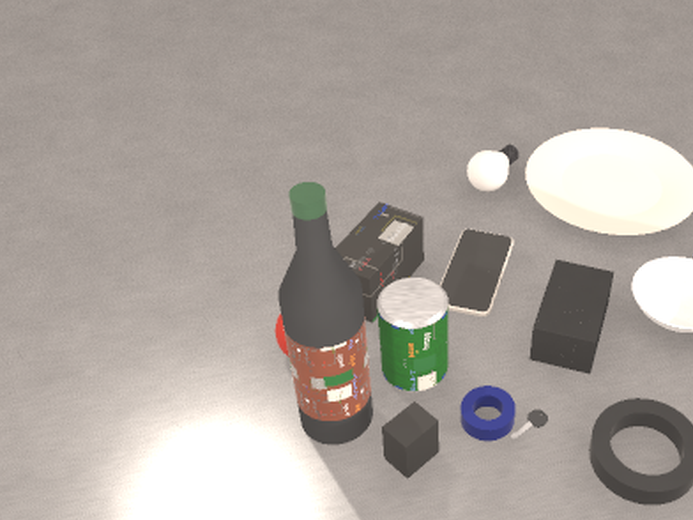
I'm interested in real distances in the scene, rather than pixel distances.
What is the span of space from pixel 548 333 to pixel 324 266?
0.972 feet

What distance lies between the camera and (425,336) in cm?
87.9

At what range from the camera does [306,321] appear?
77.8cm

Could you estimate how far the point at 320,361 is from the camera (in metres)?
0.81

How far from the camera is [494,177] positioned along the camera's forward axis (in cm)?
115.2

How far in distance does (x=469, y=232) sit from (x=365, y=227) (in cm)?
15.9

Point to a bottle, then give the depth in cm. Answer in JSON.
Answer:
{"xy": [324, 328], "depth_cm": 78.2}

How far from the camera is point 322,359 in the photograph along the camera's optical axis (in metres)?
0.81

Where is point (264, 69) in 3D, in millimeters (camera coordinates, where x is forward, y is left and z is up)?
(1469, 134, 318)

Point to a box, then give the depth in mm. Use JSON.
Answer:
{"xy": [571, 317], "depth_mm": 927}

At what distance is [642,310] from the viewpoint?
96.3cm

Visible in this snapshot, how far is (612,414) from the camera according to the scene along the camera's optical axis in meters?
0.86

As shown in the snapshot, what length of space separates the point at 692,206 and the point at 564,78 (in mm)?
385

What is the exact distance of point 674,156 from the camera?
1199 millimetres

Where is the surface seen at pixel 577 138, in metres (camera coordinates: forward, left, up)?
(1.249, -0.346, 0.183)
